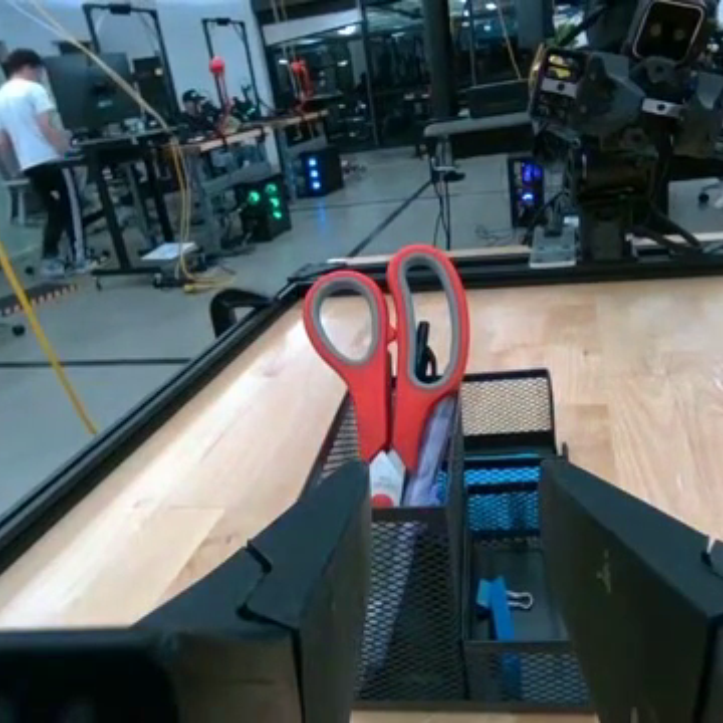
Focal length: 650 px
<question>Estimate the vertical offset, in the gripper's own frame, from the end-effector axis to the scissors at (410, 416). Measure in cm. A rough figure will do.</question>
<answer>down 6</answer>
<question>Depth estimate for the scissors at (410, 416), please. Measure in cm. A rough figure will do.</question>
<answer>28</answer>
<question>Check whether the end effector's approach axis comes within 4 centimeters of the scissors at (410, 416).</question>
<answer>no</answer>
